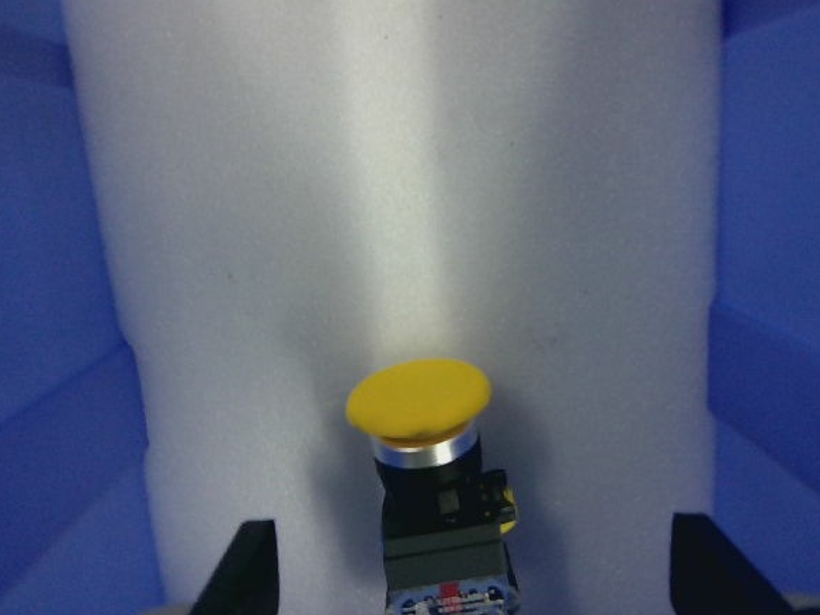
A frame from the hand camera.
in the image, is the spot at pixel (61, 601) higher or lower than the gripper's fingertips Lower
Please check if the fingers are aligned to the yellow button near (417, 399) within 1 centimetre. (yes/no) No
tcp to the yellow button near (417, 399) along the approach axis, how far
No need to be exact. ~2 centimetres
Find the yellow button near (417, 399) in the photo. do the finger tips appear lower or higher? Lower
